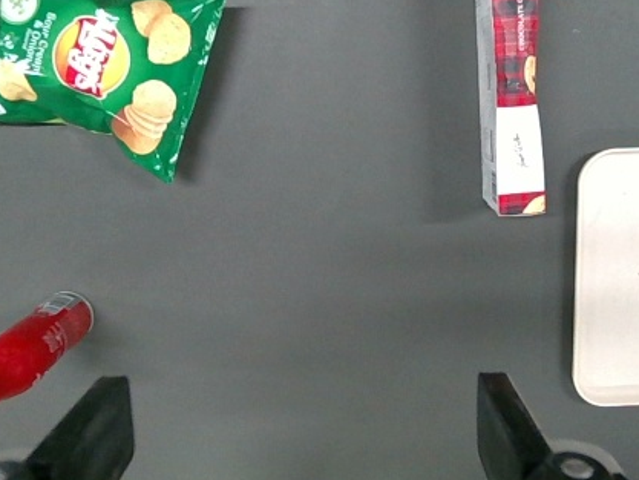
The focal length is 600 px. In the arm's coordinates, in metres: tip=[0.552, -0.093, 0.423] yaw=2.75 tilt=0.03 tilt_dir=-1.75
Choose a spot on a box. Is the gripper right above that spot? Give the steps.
Box: pixel (511, 65)
Spot straight below the gripper: (330, 179)
Gap right in the picture ≈ 0.149 m
Gap up in the picture ≈ 0.101 m
Picture right, in the arm's axes = (cos(yaw), sin(yaw)) = (cos(2.75), sin(2.75)) = (-0.924, 0.382)
Picture up, in the arm's axes = (-sin(yaw), cos(yaw)) = (-0.382, -0.924)
Move = gap right × picture right + gap up × picture up = 0.149 × (-0.924, 0.382) + 0.101 × (-0.382, -0.924) = (-0.176, -0.036) m
Target = tip + move = (0.552, -0.093) + (-0.176, -0.036) = (0.376, -0.129) m
Length of the move = √((-0.176)² + (-0.036)²) = 0.180 m
Lined up (within 0.02 m)? 0.180 ≥ 0.02, so no
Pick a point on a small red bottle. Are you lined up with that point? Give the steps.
Small red bottle: pixel (9, 359)
Spot straight below the gripper: (330, 179)
Gap right in the picture ≈ -0.251 m
Gap up in the picture ≈ -0.121 m
Picture right, in the arm's axes = (cos(yaw), sin(yaw)) = (cos(2.75), sin(2.75)) = (-0.924, 0.382)
Picture up, in the arm's axes = (-sin(yaw), cos(yaw)) = (-0.382, -0.924)
Move = gap right × picture right + gap up × picture up = -0.251 × (-0.924, 0.382) + (-0.121) × (-0.382, -0.924) = (0.278, 0.016) m
Target = tip + move = (0.552, -0.093) + (0.278, 0.016) = (0.830, -0.077) m
Length of the move = √(0.278² + 0.016²) = 0.278 m
Lined up (within 0.02 m)? 0.278 ≥ 0.02, so no
